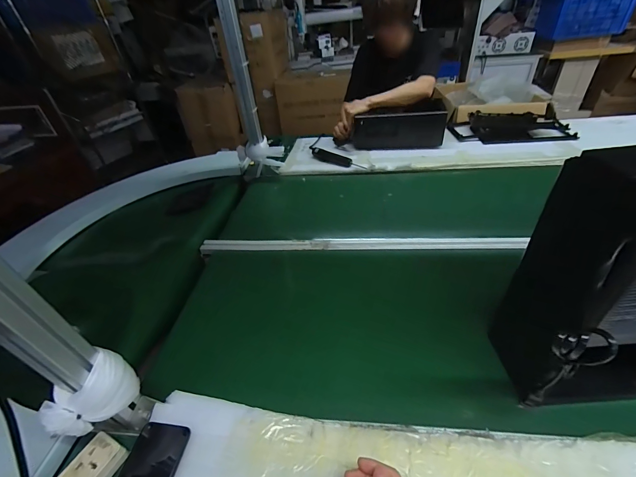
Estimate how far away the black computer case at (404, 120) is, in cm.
122.2
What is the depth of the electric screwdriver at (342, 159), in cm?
115.7
